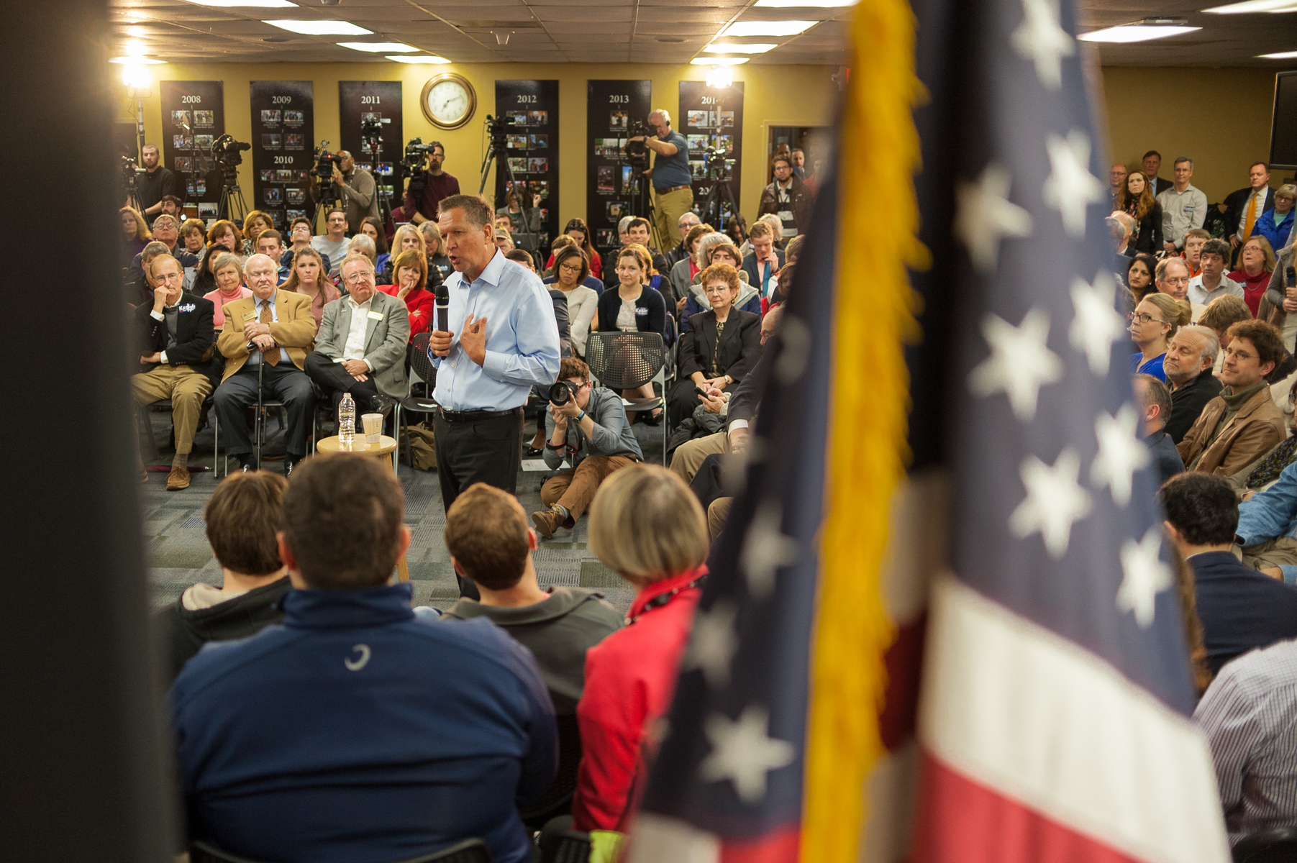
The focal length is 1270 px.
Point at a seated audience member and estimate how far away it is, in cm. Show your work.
Pixel: (358, 702)
Endpoints: (288, 485), (413, 854)
Apparent size = sqrt((413 - 288)^2 + (854 - 485)^2) = 390 px
Real size: about 54.0 cm
Depth = focal length * real size / apparent size = 1270 * 54.0 / 390 = 175.8 cm
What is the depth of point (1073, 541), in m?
1.16
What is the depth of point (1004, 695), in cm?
115.7
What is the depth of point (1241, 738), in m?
1.99
